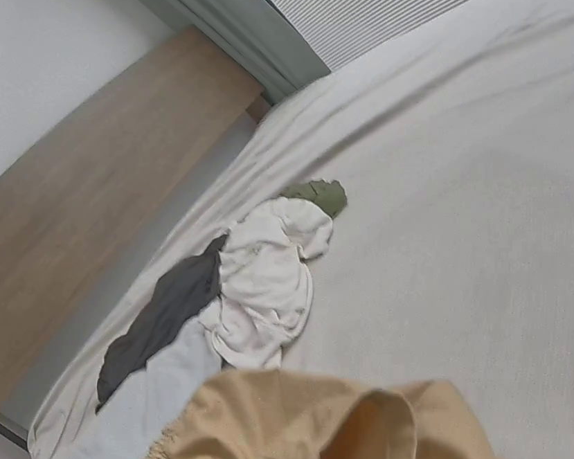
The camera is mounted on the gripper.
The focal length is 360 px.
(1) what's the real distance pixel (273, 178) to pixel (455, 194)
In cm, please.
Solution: 47.1 cm.
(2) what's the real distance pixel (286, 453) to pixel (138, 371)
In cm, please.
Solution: 38.8 cm.
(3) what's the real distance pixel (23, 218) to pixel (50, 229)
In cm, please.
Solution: 7.9 cm.
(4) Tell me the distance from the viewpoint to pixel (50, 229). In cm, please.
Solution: 81.7 cm.
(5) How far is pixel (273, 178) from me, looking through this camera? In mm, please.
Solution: 789 mm.
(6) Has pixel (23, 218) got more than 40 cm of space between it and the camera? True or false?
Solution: True.
